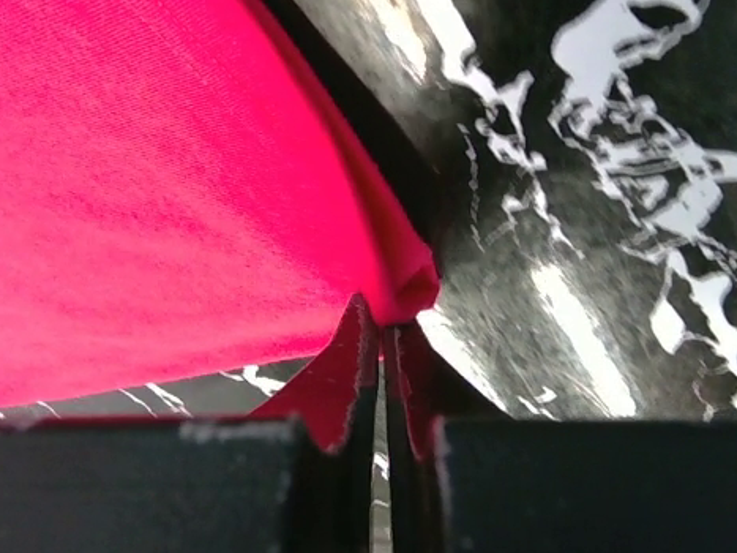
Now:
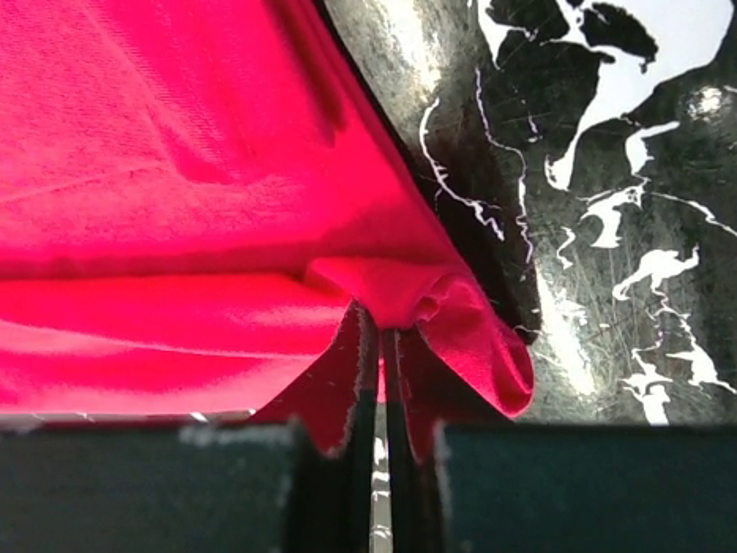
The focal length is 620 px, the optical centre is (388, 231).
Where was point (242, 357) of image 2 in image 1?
out of view
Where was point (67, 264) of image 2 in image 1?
out of view
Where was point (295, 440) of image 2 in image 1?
on the gripper
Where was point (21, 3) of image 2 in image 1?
out of view
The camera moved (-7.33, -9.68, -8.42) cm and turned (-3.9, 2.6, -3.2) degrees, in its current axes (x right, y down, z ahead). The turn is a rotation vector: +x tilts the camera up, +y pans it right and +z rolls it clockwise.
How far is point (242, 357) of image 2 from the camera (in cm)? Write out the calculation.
Same point in image 1: out of view, so can't triangulate
Estimated depth ~ 18.4 cm
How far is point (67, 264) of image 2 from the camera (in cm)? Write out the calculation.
Same point in image 1: out of view, so can't triangulate
Estimated depth ~ 19.0 cm
